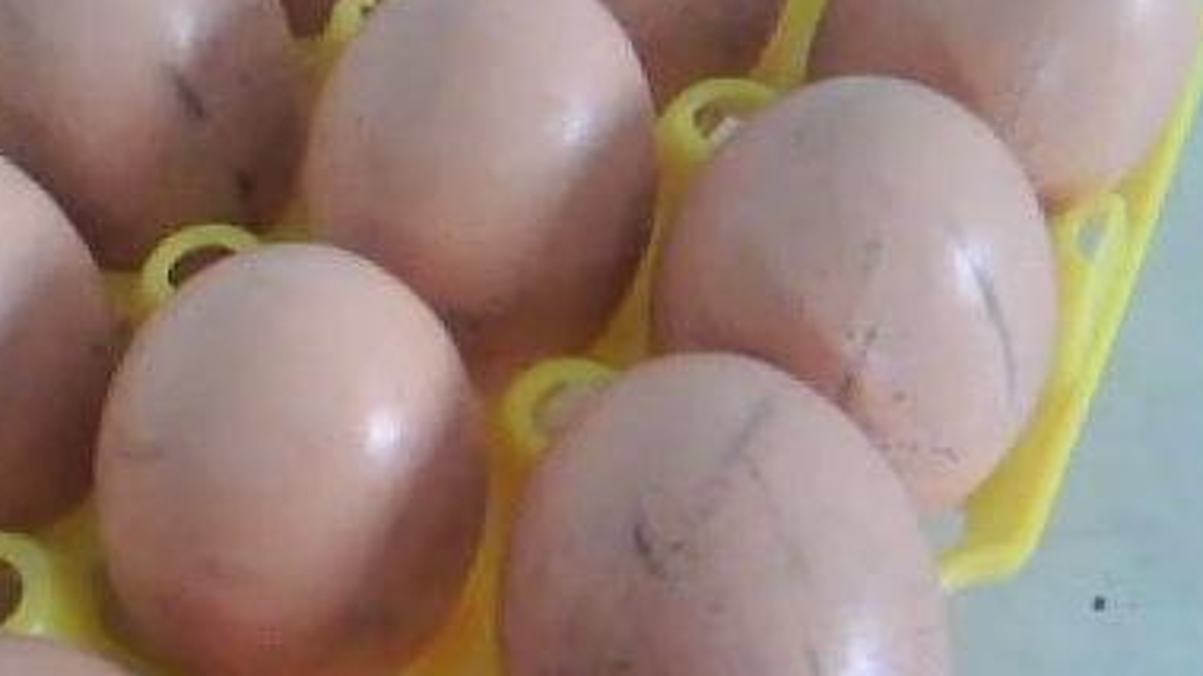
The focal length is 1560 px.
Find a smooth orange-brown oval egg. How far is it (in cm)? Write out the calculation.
Location: (725, 617)
Opposite edges: (499, 630), (945, 657)
Size in the image = √((945 − 499)² + (657 − 630)²) = 447 px
Real size ≈ 4.1 cm
Distance from the camera = focal length × real size / size in the image = 1560 × 4.1 / 447 = 14.3 cm
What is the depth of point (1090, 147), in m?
0.185
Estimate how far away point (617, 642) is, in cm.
13.9
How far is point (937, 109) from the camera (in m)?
0.165
